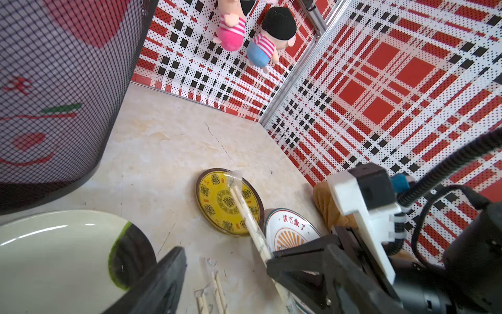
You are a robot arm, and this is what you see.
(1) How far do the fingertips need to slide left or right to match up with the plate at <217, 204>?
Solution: Roughly 0.069 m left for the plate at <217, 204>.
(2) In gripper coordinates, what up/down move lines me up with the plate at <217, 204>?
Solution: It's 0.140 m down.
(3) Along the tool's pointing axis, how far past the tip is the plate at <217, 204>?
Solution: Roughly 0.196 m.
